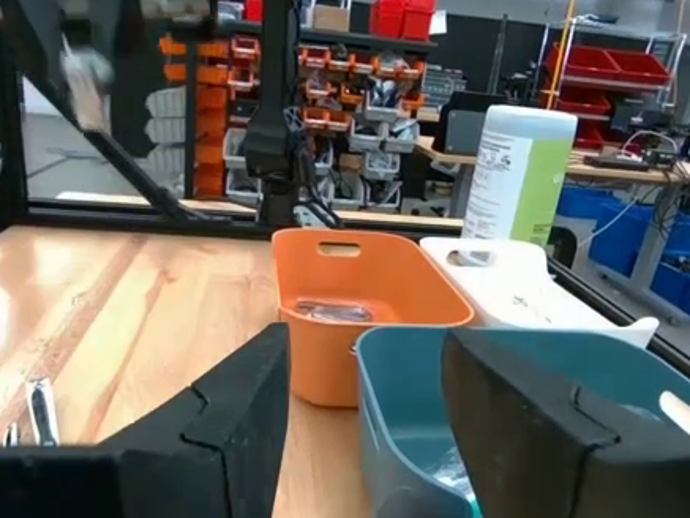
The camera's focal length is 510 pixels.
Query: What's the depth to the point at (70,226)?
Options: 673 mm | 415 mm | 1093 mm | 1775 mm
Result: 673 mm
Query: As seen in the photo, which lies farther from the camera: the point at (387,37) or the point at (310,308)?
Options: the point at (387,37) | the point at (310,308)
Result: the point at (387,37)
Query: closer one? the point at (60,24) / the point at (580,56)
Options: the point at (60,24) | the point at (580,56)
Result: the point at (60,24)
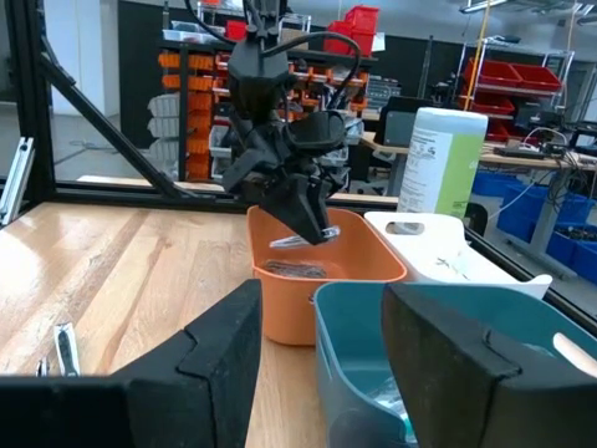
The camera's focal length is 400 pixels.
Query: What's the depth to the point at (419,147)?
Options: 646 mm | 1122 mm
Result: 646 mm
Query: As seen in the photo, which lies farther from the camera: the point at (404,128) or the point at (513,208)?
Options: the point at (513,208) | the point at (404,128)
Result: the point at (513,208)
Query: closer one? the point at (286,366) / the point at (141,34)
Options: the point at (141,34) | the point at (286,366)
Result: the point at (286,366)
